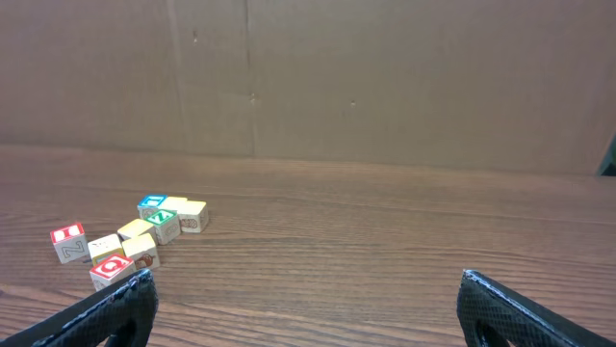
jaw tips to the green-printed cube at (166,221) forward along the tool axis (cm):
26
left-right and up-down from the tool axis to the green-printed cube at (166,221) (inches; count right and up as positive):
(-7, -6)
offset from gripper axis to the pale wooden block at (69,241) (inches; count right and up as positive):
(-11, -6)
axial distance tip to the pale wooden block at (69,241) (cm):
22
